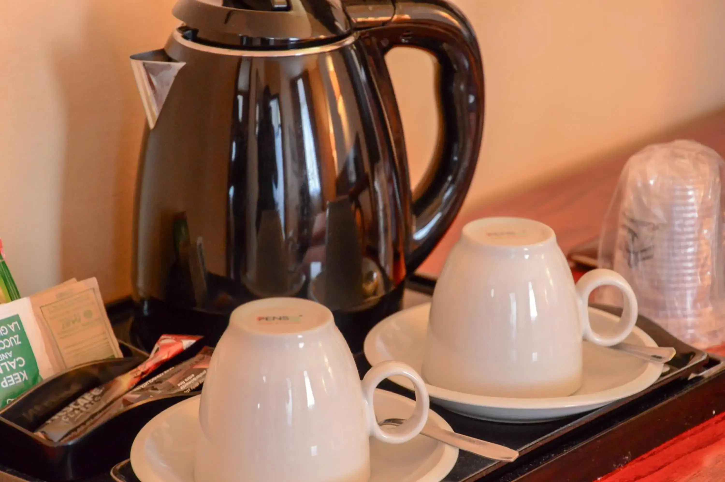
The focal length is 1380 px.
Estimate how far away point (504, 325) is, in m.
0.680
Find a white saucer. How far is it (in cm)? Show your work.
Pixel: (590, 396)
Edge pixels: (366, 355), (651, 383)
Span in the image = √((651 − 366)² + (383 − 355)²) = 286 px
True span ≈ 14.9 cm
Distance from the camera = focal length × true span ÷ span in the image = 1380 × 14.9 ÷ 286 = 71.9 cm
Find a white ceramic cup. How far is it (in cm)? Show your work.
Pixel: (513, 313)
Edge pixels: (426, 345), (622, 277)
Span in the image = √((622 − 426)² + (345 − 277)²) = 207 px
True span ≈ 10.3 cm
Distance from the camera = focal length × true span ÷ span in the image = 1380 × 10.3 ÷ 207 = 68.7 cm
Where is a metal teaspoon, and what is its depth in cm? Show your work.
Pixel: (462, 441)
Edge pixels: (378, 422), (515, 457)
Span in the image = √((515 − 378)² + (457 − 422)²) = 141 px
True span ≈ 6.6 cm
Distance from the camera = focal length × true span ÷ span in the image = 1380 × 6.6 ÷ 141 = 64.6 cm
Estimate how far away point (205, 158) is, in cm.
70.8
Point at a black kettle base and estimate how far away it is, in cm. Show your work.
Pixel: (217, 323)
Edge pixels: (133, 323), (400, 308)
Span in the image = √((400 − 133)² + (323 − 308)²) = 267 px
True span ≈ 14.7 cm
Distance from the camera = focal length × true span ÷ span in the image = 1380 × 14.7 ÷ 267 = 76.0 cm
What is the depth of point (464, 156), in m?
0.825
